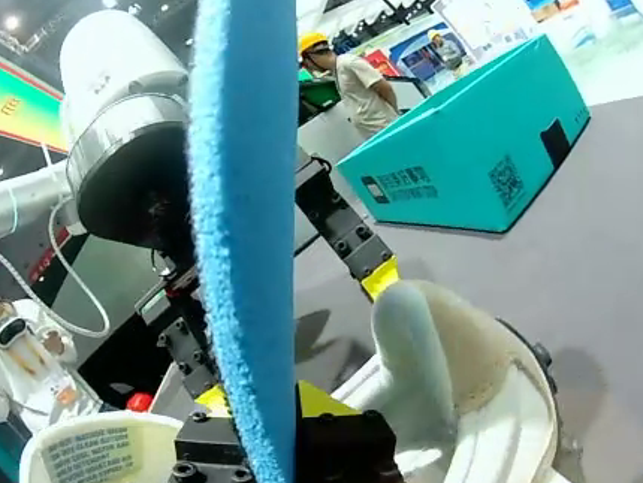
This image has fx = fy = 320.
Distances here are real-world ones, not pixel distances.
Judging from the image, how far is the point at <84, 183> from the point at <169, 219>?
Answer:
Close to 4.9 centimeters.
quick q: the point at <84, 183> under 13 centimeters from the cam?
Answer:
Yes
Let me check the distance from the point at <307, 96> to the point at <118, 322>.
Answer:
Roughly 254.2 centimeters in a straight line.
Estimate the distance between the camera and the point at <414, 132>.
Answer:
Its depth is about 31.0 centimeters.
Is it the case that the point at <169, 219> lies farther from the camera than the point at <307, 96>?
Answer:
No
